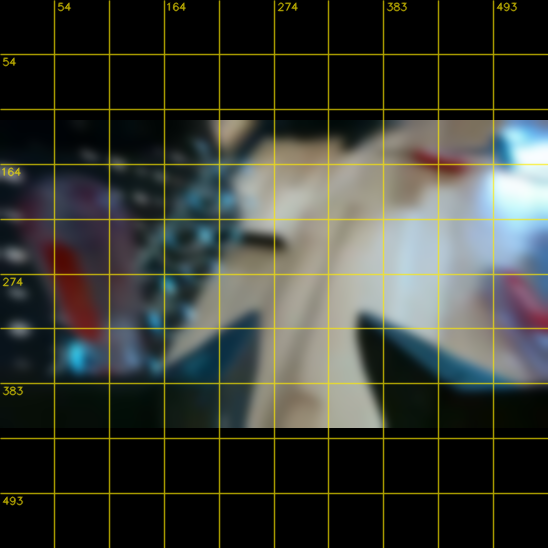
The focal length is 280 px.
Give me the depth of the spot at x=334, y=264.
303 millimetres
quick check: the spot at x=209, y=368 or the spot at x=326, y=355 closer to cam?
the spot at x=209, y=368
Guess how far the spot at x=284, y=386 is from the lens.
232 millimetres
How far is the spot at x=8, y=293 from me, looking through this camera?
126 millimetres
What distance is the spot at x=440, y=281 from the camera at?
271 millimetres
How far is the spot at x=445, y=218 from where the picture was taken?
321 millimetres
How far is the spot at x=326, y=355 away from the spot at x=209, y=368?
196 millimetres
